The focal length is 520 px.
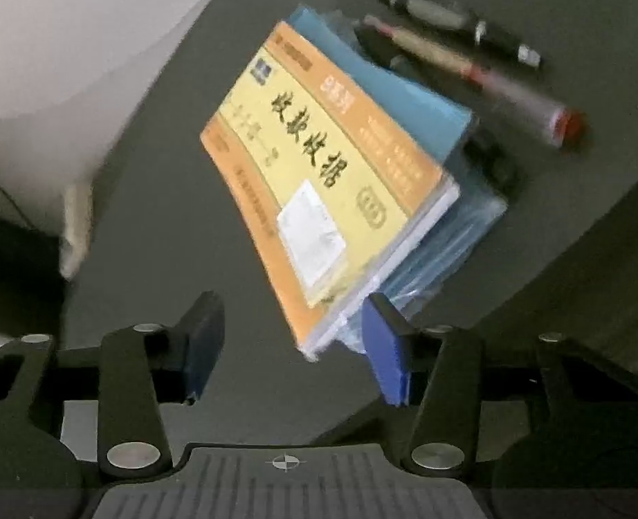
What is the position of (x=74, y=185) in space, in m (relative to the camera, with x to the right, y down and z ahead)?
(-0.322, -0.093, 0.623)

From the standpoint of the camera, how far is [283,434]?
0.713 ft

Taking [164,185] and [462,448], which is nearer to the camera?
[462,448]

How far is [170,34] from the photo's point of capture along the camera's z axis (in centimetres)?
50.1

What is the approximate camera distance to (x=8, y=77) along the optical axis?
18.97 inches

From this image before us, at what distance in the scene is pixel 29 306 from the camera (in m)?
0.634

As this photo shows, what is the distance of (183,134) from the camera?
1.373ft

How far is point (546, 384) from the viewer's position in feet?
0.250

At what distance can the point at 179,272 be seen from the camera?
0.347 meters

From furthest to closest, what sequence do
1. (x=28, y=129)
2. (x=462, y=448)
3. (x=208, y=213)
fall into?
(x=28, y=129) → (x=208, y=213) → (x=462, y=448)

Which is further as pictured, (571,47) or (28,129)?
(28,129)

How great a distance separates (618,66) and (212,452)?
0.519 feet

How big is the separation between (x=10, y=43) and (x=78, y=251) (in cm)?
25.8

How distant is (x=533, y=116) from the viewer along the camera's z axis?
0.529 ft

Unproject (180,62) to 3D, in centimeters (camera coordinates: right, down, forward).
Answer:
(-14.1, -20.0, 48.9)

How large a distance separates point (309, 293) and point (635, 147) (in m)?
0.118

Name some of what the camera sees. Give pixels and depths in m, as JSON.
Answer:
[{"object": "black pen", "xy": [461, 26], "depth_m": 0.196}, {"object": "red-capped pen", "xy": [481, 78], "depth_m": 0.184}, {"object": "pack", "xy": [447, 210], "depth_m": 0.166}]

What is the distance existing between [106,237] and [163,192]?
0.144m
